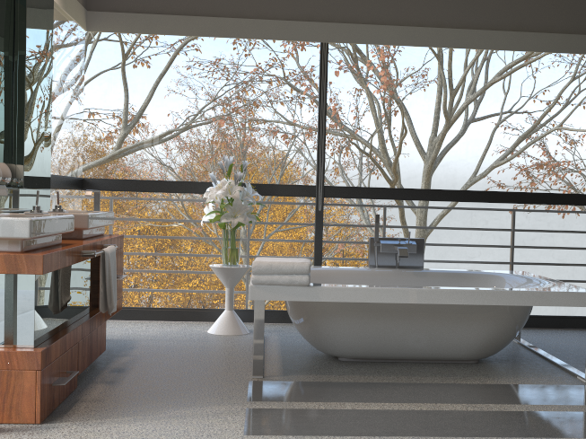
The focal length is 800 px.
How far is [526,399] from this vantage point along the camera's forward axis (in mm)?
3930

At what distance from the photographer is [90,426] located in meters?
3.33

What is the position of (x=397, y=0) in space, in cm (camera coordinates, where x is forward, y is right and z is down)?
(614, 81, -169)

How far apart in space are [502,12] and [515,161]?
2183mm

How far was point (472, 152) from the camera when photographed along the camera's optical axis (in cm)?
792

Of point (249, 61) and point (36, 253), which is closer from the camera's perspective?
point (36, 253)

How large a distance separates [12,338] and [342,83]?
527 centimetres

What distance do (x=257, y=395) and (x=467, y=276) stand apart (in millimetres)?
2133

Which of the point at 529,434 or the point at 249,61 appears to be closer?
the point at 529,434

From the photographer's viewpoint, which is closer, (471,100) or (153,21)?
(153,21)

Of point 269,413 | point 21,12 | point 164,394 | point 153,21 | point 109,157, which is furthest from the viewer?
point 109,157

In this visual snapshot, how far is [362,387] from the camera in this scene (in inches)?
162

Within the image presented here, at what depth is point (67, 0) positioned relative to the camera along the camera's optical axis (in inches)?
216

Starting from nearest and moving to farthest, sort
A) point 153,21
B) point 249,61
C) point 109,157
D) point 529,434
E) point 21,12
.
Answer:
point 529,434, point 21,12, point 153,21, point 249,61, point 109,157

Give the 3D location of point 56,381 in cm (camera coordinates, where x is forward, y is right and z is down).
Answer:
(356, -104, 72)

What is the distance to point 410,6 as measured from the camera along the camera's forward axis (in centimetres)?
615

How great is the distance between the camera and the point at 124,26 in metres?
6.07

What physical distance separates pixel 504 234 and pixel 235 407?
491cm

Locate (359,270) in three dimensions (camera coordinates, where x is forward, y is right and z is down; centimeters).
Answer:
(547, 46, 35)

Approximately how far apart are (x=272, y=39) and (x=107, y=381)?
3.06m

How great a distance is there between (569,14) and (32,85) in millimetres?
4063

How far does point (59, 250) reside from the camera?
11.9 ft

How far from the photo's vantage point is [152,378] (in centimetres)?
423
